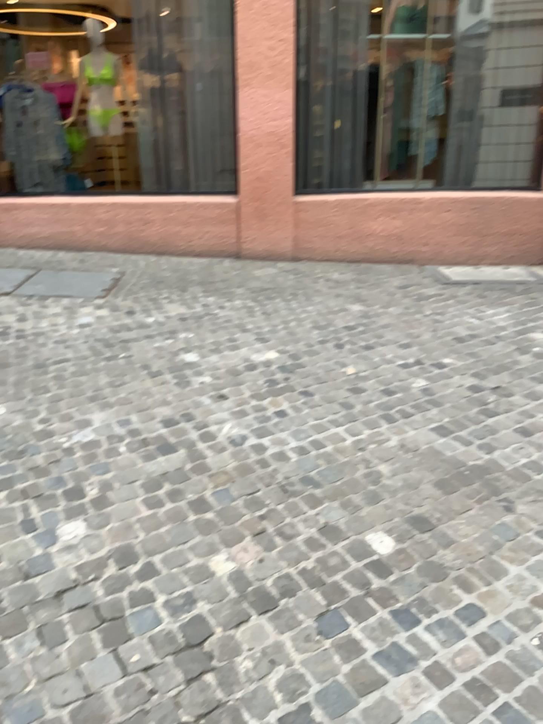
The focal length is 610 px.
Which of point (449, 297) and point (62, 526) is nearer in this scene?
point (62, 526)

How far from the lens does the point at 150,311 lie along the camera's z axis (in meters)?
4.18

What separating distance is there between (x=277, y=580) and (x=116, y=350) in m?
1.97

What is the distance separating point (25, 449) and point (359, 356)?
74.1 inches

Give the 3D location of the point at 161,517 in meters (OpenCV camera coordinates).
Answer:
(-0.41, 0.61, 2.25)

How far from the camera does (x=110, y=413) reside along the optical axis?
2916mm

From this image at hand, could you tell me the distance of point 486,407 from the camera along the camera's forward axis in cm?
305

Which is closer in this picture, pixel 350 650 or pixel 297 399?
pixel 350 650

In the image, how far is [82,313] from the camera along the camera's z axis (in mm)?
4102

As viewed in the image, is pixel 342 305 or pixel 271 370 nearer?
pixel 271 370

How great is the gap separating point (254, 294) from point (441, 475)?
94.1 inches

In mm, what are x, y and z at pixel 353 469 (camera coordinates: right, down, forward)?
(351, 488, 2564)

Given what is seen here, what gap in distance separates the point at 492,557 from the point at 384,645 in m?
0.57

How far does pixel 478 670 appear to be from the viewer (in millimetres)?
1707

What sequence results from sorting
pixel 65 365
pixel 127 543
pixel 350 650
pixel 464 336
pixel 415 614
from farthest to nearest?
pixel 464 336, pixel 65 365, pixel 127 543, pixel 415 614, pixel 350 650

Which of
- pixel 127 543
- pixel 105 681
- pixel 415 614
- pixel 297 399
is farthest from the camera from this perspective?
pixel 297 399

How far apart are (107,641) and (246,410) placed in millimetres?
1387

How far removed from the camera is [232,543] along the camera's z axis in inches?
84.4

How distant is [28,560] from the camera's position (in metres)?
2.04

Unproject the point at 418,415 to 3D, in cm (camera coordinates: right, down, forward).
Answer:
(72, 30, 297)

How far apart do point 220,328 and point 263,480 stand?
5.28 feet

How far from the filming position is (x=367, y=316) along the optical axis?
4148mm

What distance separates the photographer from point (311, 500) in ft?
7.78
